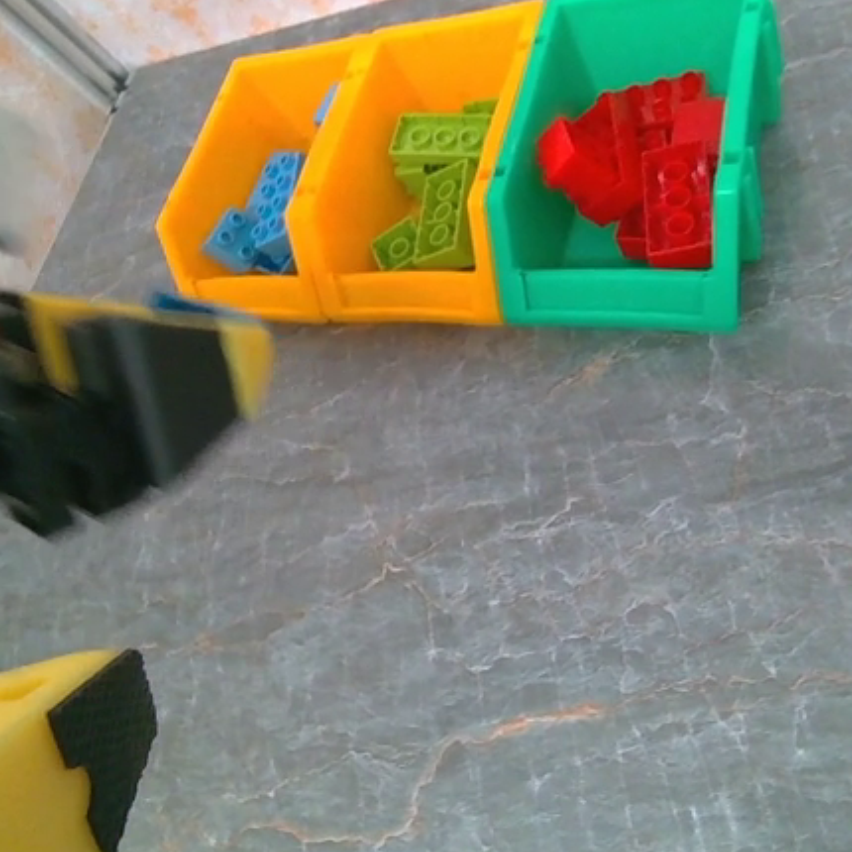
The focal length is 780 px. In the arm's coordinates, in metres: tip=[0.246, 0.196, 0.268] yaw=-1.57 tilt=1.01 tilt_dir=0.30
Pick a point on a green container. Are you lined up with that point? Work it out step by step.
Green container: at (611, 36)
Spot straight below the gripper: (792, 765)
Error right in the image ≈ -0.026 m
Error up in the image ≈ 0.357 m
Image right, in the arm's axes = (cos(yaw), sin(yaw)) = (cos(-1.57), sin(-1.57)) = (0.001, -1.000)
Image up, in the arm's axes = (-sin(yaw), cos(yaw)) = (1.000, 0.001)
Move = error right × image right + error up × image up = -0.026 × (0.001, -1.000) + 0.357 × (1.000, 0.001) = (0.357, 0.026) m
Target = tip + move = (0.246, 0.196) + (0.357, 0.026) = (0.603, 0.222) m
Distance to move = √(0.357² + 0.026²) = 0.358 m
Lined up (within 0.02 m)? 0.358 ≥ 0.02, so no
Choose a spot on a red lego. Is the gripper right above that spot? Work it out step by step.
Red lego: at (678, 173)
Spot straight below the gripper: (792, 765)
Error right in the image ≈ -0.004 m
Error up in the image ≈ 0.263 m
Image right, in the arm's axes = (cos(yaw), sin(yaw)) = (cos(-1.57), sin(-1.57)) = (0.001, -1.000)
Image up, in the arm's axes = (-sin(yaw), cos(yaw)) = (1.000, 0.001)
Move = error right × image right + error up × image up = -0.004 × (0.001, -1.000) + 0.263 × (1.000, 0.001) = (0.263, 0.004) m
Target = tip + move = (0.246, 0.196) + (0.263, 0.004) = (0.509, 0.200) m
Distance to move = √(0.263² + 0.004²) = 0.263 m
Lined up (within 0.02 m)? 0.263 ≥ 0.02, so no
